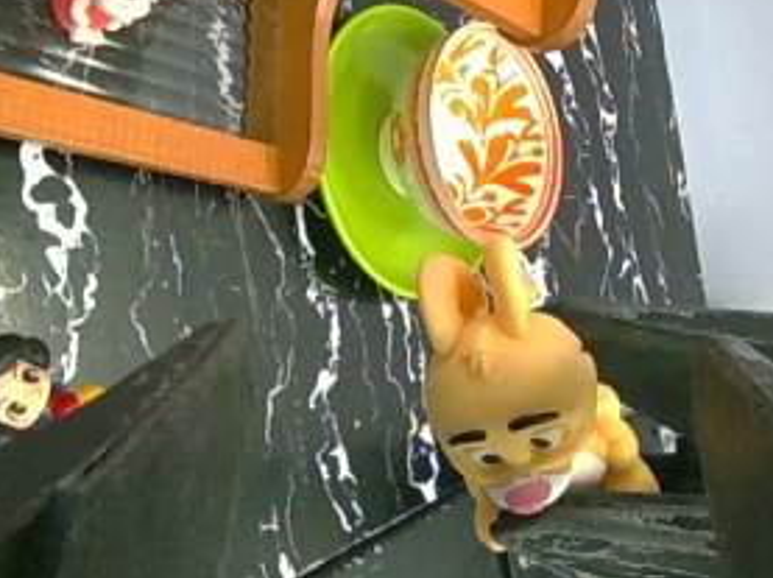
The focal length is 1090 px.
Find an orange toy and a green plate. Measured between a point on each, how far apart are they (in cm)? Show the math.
Orange toy: at (526, 423), depth ≈ 14.1 cm
Green plate: at (389, 238), depth ≈ 54.8 cm
Difference in the image plane ≈ 5.5 cm
Depth difference = 54.8 − 14.1 = 40.7 cm
Straight-line distance = √(difference in the image plane² + depth difference²) = √(5.5² + 40.7²) = 41.1 cm
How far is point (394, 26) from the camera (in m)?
0.57
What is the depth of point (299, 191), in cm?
46.9
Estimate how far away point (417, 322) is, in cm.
56.9
